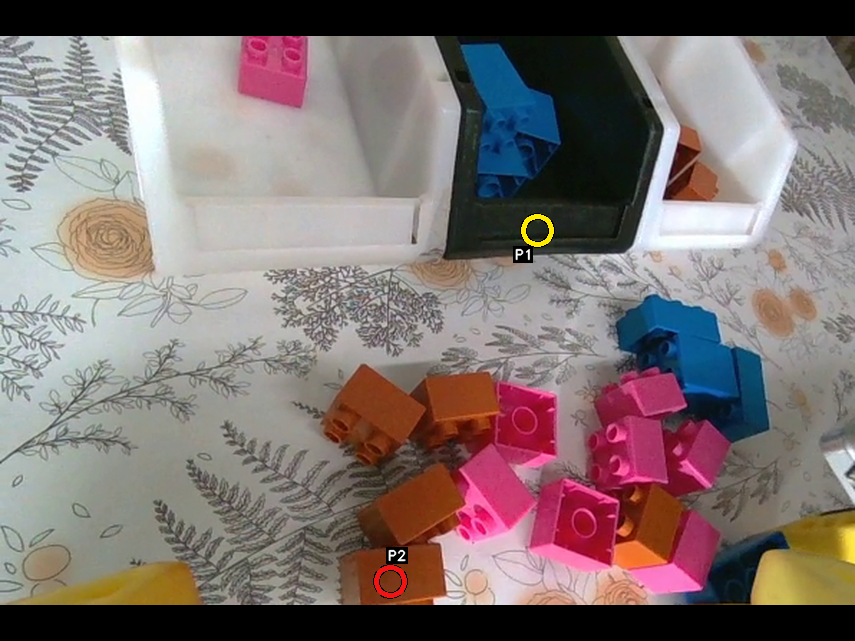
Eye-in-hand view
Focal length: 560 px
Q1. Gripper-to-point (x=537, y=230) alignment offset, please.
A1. right: 3.4 centimeters, up: 1.7 centimeters

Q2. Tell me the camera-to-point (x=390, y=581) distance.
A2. 19.5 centimeters

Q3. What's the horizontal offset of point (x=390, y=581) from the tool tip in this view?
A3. left: 2.8 centimeters

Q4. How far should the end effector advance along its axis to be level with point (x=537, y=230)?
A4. 21.8 centimeters

